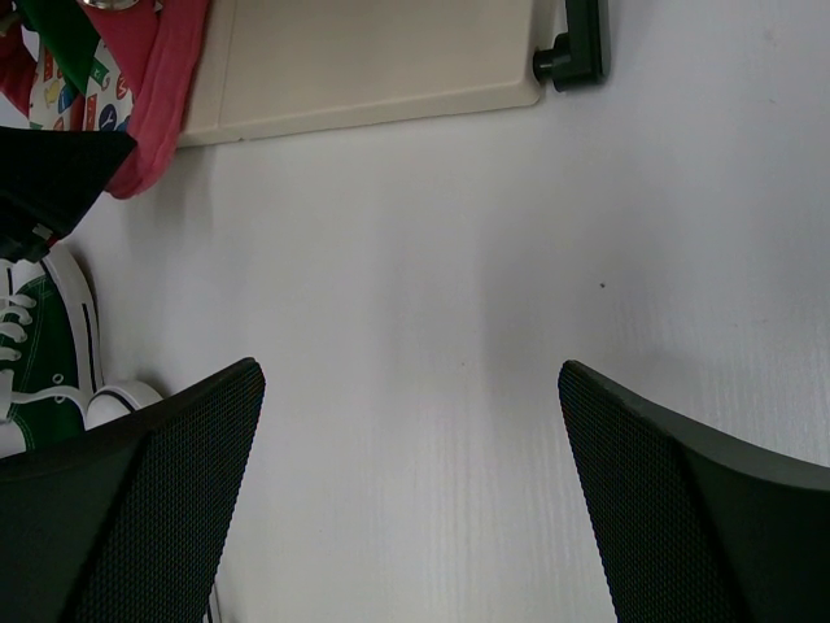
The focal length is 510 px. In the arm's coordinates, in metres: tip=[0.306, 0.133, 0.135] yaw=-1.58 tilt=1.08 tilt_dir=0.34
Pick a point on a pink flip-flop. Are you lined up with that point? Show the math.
Pink flip-flop: pixel (162, 91)
Spot straight below the gripper: (543, 370)
Gap right in the picture ≈ -0.254 m
Gap up in the picture ≈ 0.194 m
Picture right, in the arm's axes = (cos(yaw), sin(yaw)) = (cos(-1.58), sin(-1.58)) = (-0.009, -1.000)
Picture up, in the arm's axes = (-sin(yaw), cos(yaw)) = (1.000, -0.009)
Move = gap right * picture right + gap up * picture up = -0.254 * (-0.009, -1.000) + 0.194 * (1.000, -0.009) = (0.196, 0.252) m
New position = tip + move = (0.306, 0.133) + (0.196, 0.252) = (0.502, 0.385) m
Length of the move = sqrt(0.196^2 + 0.252^2) = 0.319 m
Lined up (within 0.02 m)? 0.319 >= 0.02, so no
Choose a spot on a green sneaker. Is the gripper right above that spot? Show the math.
Green sneaker: pixel (49, 364)
Spot straight below the gripper: (543, 370)
Gap right in the picture ≈ -0.410 m
Gap up in the picture ≈ -0.001 m
Picture right, in the arm's axes = (cos(yaw), sin(yaw)) = (cos(-1.58), sin(-1.58)) = (-0.009, -1.000)
Picture up, in the arm's axes = (-sin(yaw), cos(yaw)) = (1.000, -0.009)
Move = gap right * picture right + gap up * picture up = -0.410 * (-0.009, -1.000) + (-0.001) * (1.000, -0.009) = (0.003, 0.410) m
New position = tip + move = (0.306, 0.133) + (0.003, 0.410) = (0.309, 0.543) m
Length of the move = sqrt(0.003^2 + 0.410^2) = 0.410 m
Lined up (within 0.02 m)? 0.410 >= 0.02, so no
